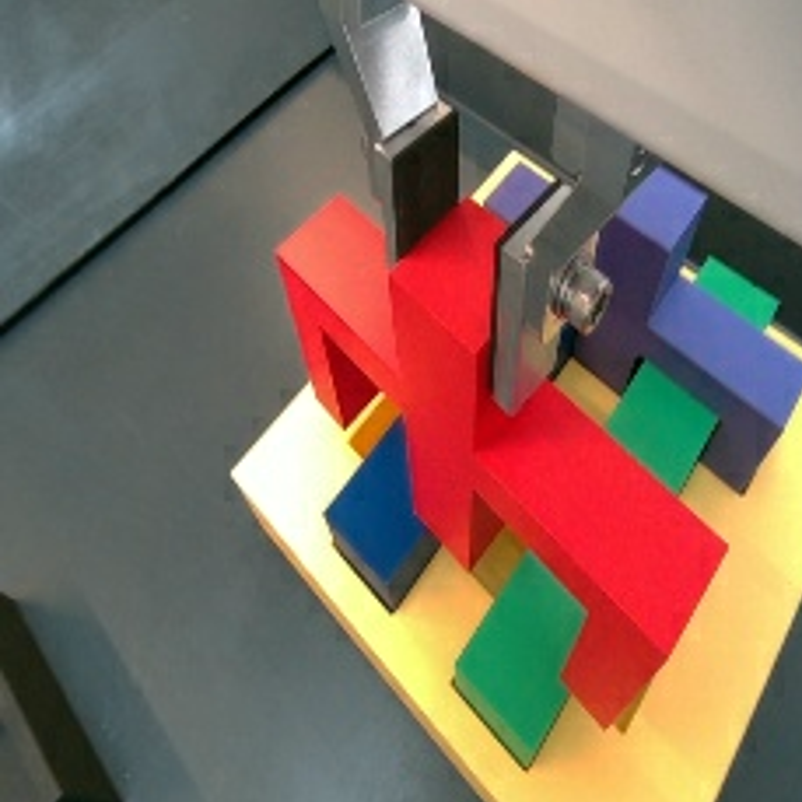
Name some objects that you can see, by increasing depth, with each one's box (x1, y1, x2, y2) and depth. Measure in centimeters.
- green block: [455, 553, 585, 767]; 19.9 cm
- purple block: [595, 168, 707, 322]; 21.8 cm
- blue block: [326, 420, 438, 609]; 22.3 cm
- green block: [606, 361, 718, 494]; 23.5 cm
- green block: [697, 259, 777, 329]; 26.1 cm
- purple block: [483, 165, 550, 224]; 27.8 cm
- yellow wooden board: [469, 151, 553, 207]; 33.4 cm

